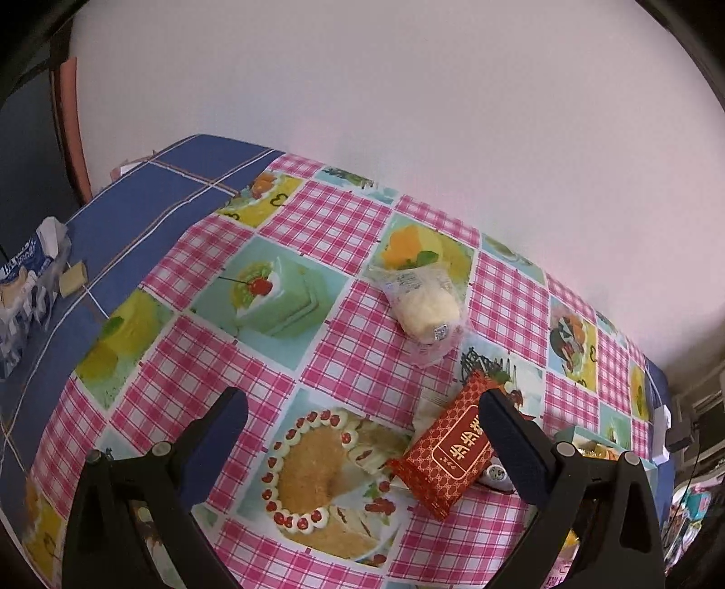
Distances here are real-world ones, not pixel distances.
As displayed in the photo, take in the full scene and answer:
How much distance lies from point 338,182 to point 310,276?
163 millimetres

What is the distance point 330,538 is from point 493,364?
216 millimetres

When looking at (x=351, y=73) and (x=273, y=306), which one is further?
(x=351, y=73)

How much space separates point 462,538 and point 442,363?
16.1cm

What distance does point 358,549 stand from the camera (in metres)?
0.142

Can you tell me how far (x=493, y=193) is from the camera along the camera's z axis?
1.028ft

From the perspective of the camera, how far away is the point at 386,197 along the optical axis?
34.6 cm

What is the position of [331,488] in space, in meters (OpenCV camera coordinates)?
(-0.021, 0.124, 0.167)

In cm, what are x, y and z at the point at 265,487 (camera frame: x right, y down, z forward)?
(-6.6, 12.2, 15.6)

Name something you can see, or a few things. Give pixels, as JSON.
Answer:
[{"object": "clear-wrapped pale bun", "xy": [424, 308]}]

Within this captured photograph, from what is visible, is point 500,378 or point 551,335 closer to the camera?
point 500,378

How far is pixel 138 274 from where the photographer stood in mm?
217

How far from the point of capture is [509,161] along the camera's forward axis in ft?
0.899

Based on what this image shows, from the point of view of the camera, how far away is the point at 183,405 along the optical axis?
0.557 ft

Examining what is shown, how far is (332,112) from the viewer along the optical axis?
31.4 cm

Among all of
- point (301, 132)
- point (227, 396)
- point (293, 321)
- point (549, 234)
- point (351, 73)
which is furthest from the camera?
point (301, 132)

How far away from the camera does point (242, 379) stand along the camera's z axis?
196mm

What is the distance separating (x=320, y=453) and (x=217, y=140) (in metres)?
0.525
